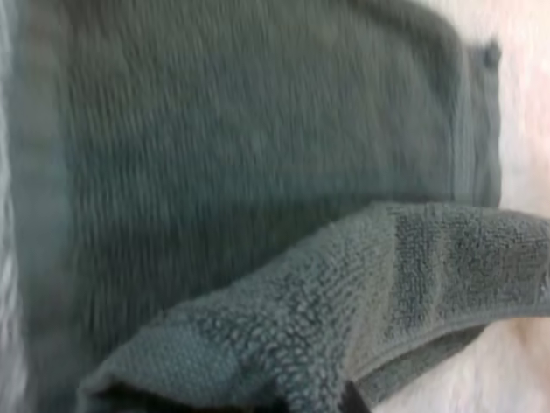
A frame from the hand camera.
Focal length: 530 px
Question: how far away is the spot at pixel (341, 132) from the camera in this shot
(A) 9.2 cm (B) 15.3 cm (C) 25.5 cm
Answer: (B) 15.3 cm

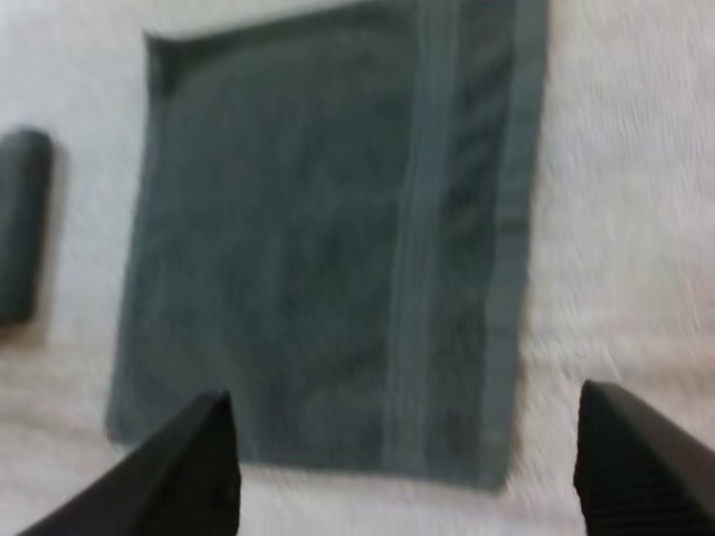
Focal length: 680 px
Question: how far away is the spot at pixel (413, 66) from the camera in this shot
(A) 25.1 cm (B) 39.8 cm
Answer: (B) 39.8 cm

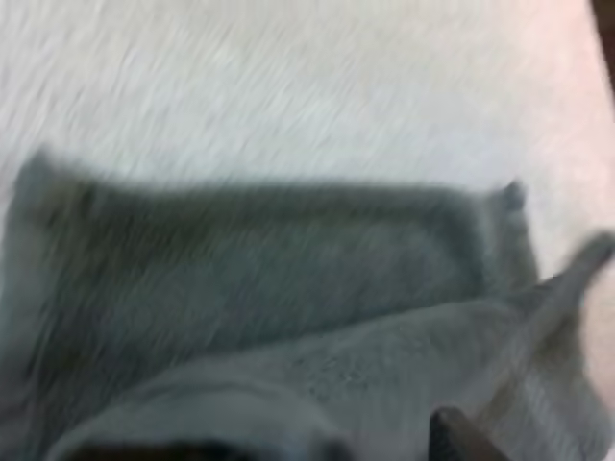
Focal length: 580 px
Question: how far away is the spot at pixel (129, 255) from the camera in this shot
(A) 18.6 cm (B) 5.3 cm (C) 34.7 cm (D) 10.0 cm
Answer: (D) 10.0 cm

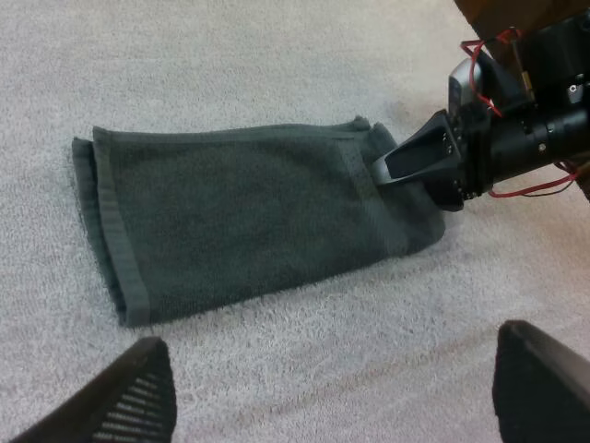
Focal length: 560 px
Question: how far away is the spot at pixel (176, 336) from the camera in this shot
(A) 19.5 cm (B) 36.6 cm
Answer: (B) 36.6 cm

